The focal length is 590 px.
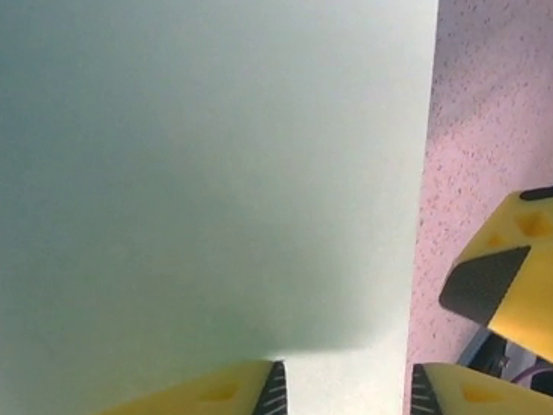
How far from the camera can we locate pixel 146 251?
0.100 metres

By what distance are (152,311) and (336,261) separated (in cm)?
3.3

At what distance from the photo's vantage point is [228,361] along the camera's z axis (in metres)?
0.110

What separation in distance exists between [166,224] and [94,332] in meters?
0.023

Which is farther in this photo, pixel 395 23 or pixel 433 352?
pixel 433 352

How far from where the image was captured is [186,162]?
0.095 meters

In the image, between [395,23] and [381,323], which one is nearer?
[395,23]

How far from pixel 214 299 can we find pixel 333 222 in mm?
25

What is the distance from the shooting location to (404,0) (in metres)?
0.091

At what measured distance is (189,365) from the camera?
0.357 feet

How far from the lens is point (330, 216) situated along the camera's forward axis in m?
0.104

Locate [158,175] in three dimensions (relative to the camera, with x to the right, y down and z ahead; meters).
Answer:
(-0.018, -0.005, 0.095)

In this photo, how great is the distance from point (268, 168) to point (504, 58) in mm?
286

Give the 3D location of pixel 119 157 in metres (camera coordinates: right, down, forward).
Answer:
(-0.024, -0.008, 0.093)

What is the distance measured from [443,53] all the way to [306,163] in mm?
187

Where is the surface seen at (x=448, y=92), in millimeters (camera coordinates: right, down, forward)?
(83, -56, 276)

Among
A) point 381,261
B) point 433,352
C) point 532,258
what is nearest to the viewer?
point 381,261

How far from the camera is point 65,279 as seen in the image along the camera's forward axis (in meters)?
0.100

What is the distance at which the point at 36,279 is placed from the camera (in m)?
0.100

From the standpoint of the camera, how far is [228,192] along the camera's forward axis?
9.8 centimetres

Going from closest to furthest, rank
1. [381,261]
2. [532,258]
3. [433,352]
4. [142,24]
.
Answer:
[142,24], [381,261], [532,258], [433,352]

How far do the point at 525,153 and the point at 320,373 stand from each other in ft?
1.233

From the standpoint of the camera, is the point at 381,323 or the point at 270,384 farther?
the point at 381,323
